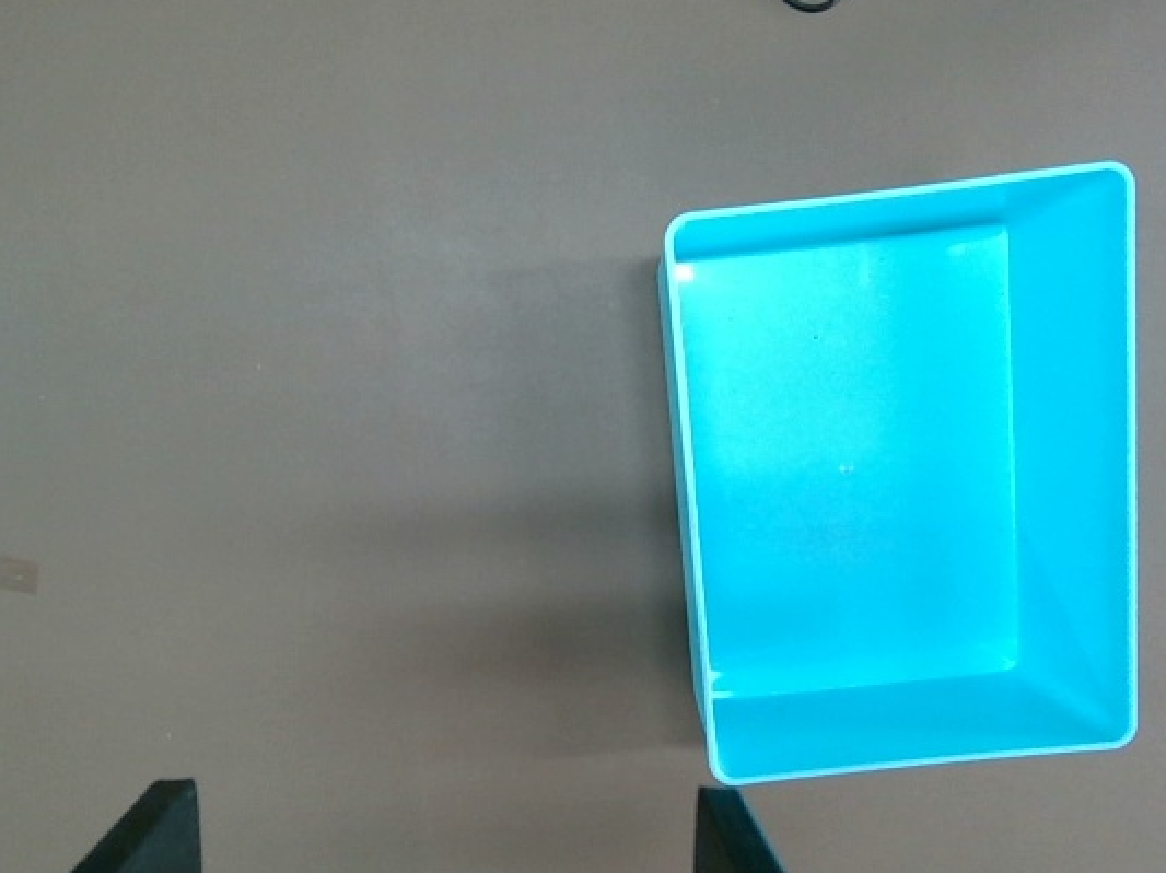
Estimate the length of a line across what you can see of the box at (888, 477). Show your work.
Real size: about 24.6 cm
Endpoints: (677, 496), (1135, 455)
Size in pixels = sqrt((1135 - 677)^2 + (496 - 455)^2) = 460 px
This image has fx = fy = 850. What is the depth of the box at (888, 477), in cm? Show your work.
Distance from the camera = focal length * real size / size in pixels = 850 * 24.6 / 460 = 45.5 cm
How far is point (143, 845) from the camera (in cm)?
12.7
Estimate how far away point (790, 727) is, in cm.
52.9
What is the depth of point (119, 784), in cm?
60.1
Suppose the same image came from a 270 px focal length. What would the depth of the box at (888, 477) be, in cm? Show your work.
Distance from the camera = focal length * real size / size in pixels = 270 * 24.6 / 460 = 14.4 cm
